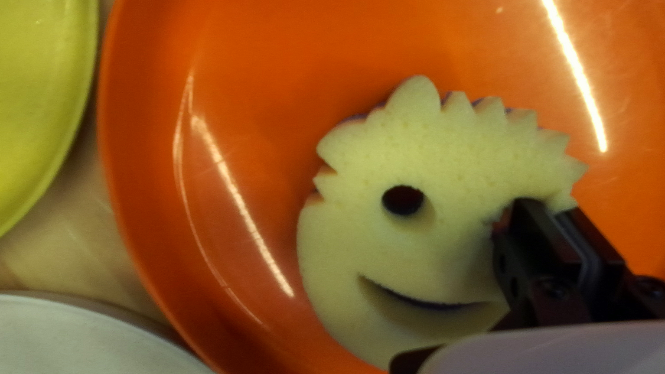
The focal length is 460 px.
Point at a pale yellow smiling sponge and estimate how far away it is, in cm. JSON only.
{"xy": [471, 154], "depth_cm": 14.1}
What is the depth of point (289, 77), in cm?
17.6
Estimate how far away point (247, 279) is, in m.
0.201
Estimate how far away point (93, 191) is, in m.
0.188
